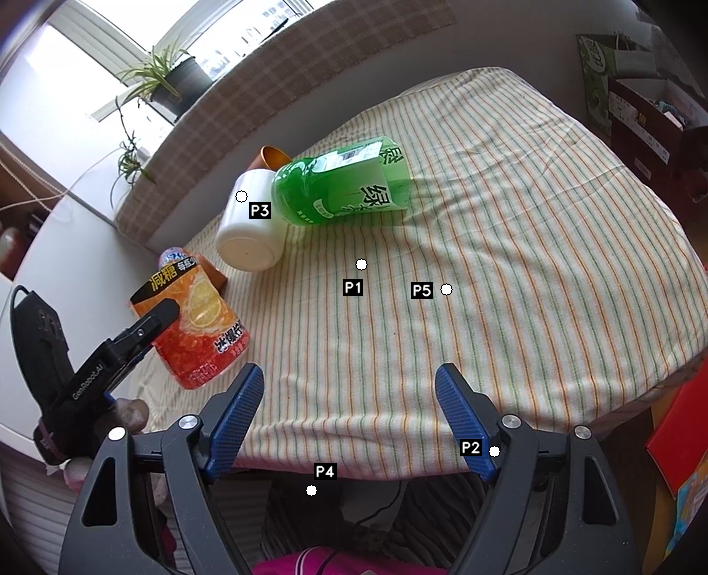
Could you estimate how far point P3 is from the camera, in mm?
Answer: I'd say 248 mm.
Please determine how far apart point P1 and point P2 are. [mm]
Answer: Around 170 mm, point to point.
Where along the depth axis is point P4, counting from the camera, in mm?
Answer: Approximately 389 mm.
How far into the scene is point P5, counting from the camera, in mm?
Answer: 164 mm.
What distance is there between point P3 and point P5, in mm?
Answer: Straight line: 212 mm.
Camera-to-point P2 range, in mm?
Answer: 61 mm from the camera.
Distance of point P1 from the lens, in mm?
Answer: Somewhere near 213 mm.
